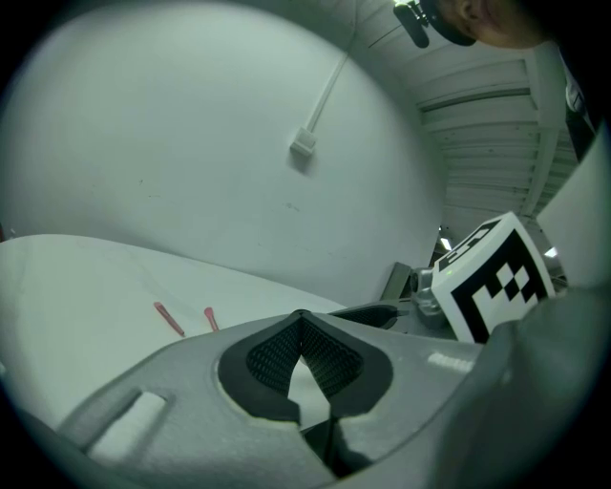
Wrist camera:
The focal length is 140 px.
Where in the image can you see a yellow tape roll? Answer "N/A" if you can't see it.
N/A
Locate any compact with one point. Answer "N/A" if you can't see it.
N/A
